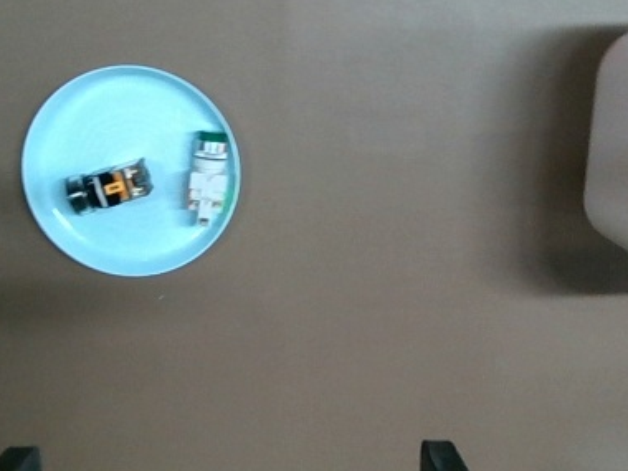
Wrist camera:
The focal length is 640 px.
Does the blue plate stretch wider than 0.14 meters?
yes
